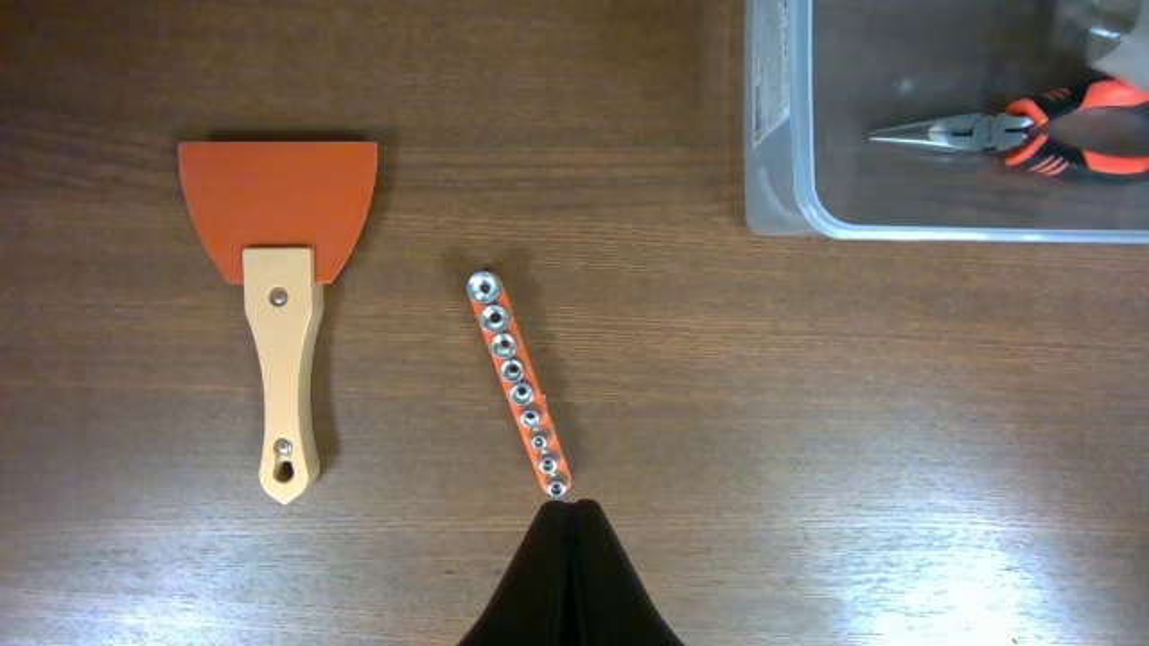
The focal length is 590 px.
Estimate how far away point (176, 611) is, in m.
0.309
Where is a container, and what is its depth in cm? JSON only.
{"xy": [859, 65], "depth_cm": 30.9}
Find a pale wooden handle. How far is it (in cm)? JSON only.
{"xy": [280, 288], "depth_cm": 28.9}
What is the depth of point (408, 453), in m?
0.310
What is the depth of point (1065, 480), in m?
0.321
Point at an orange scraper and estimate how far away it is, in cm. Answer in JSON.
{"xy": [277, 196], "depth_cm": 28.9}
